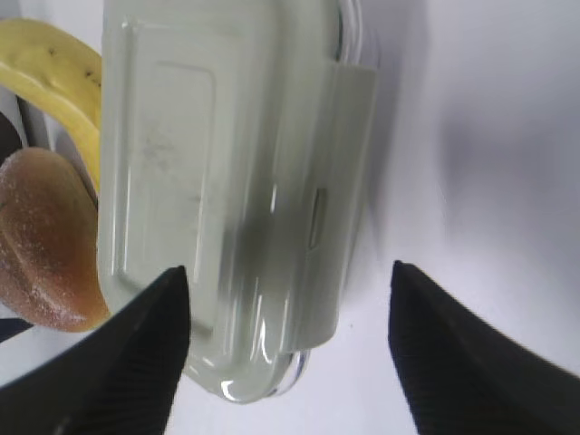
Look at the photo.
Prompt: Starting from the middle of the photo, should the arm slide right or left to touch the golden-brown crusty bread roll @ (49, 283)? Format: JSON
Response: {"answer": "left"}

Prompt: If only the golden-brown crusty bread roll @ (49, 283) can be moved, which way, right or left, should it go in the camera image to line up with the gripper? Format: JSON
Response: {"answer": "right"}

